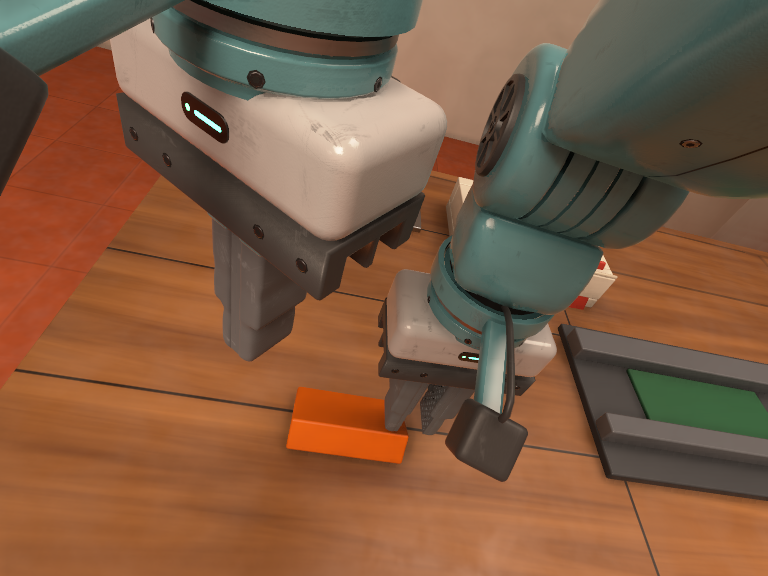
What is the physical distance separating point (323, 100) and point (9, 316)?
1491 mm

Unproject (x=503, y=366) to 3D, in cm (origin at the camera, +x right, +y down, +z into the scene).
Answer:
(5.5, 3.6, 19.8)

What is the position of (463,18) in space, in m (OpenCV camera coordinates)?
(0.409, -1.386, 2.225)

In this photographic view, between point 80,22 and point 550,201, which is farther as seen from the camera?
point 550,201

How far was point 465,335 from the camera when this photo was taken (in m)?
0.22

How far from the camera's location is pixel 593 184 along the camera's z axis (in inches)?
6.13

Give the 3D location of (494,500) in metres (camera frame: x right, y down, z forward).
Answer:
(0.087, 0.167, 0.339)

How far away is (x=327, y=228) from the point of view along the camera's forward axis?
0.356ft

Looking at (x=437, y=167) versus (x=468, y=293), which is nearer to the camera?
(x=468, y=293)

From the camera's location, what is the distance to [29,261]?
4.349 ft

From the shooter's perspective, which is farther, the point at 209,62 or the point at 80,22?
the point at 209,62

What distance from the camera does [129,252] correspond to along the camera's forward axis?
1.376ft

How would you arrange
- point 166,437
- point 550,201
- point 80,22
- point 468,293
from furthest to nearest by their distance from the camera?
1. point 166,437
2. point 468,293
3. point 550,201
4. point 80,22

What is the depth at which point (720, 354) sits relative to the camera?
53.7 centimetres

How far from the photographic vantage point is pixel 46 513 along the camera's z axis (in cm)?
26.5

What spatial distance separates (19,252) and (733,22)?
1.74 m

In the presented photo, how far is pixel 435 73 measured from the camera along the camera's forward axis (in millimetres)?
2418

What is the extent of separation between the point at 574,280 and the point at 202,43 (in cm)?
16.7

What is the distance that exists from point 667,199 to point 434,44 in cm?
251.1

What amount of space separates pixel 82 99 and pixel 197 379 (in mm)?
2262

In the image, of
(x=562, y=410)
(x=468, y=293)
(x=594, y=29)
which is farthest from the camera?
(x=562, y=410)

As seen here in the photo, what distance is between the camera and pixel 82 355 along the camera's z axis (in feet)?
1.11

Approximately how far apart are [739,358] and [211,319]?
622mm
